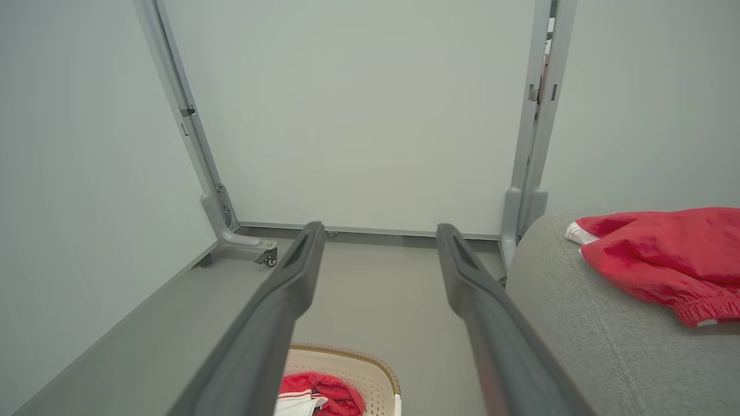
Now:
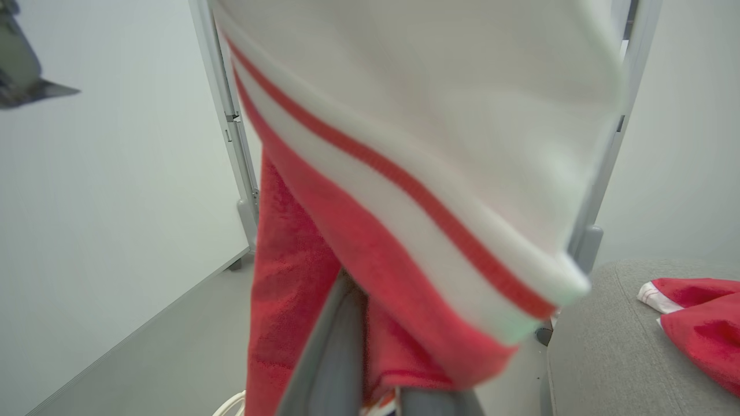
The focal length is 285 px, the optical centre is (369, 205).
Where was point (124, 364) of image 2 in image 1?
[100, 368]
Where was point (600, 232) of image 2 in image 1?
[545, 194]
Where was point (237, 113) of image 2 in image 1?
[191, 107]
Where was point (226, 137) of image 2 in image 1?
[183, 131]
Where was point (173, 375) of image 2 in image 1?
[152, 372]
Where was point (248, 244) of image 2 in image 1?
[217, 238]
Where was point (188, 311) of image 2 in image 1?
[162, 310]
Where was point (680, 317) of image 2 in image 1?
[595, 244]
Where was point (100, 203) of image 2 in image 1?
[56, 205]
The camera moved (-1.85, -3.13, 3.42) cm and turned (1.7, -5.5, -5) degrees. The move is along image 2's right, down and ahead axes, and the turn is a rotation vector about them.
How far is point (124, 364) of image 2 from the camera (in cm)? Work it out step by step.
Match in image 1: (100, 368)
Lens distortion: too large to triangulate
Estimated depth ≈ 67.6 cm
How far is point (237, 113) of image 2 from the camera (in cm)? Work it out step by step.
Match in image 1: (191, 107)
Lens distortion: small
Corrected for the turn = (191, 107) rotated by (-1.7, 5.5, 5) degrees = (237, 108)
Parallax in y = 108 − 113 = -5 px, too small to triangulate
Estimated depth ≈ 89.6 cm
